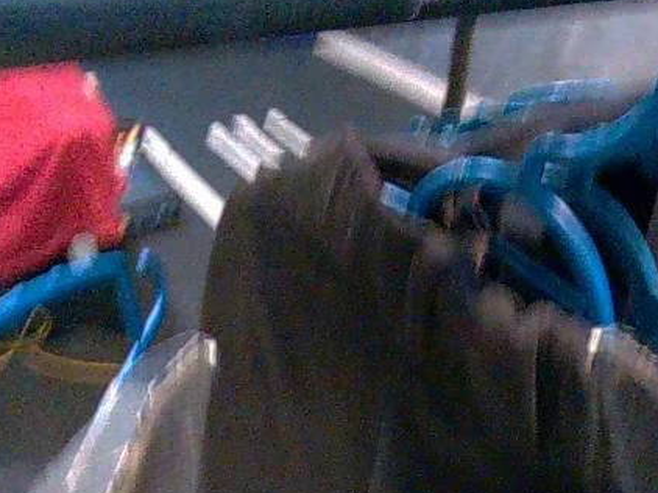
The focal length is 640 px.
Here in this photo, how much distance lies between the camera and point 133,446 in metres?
0.078

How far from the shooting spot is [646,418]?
3.37 inches

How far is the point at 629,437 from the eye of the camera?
0.090m

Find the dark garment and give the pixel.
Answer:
[376,432]

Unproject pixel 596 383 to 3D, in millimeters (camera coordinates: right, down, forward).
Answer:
(46, 23, 105)

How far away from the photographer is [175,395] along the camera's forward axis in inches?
3.42

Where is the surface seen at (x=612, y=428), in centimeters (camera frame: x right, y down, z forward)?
(4.6, 2.9, 9.8)

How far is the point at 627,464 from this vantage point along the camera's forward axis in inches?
3.55

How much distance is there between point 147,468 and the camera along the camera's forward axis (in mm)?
79

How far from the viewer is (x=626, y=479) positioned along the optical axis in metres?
0.091

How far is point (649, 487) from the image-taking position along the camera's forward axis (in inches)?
3.29
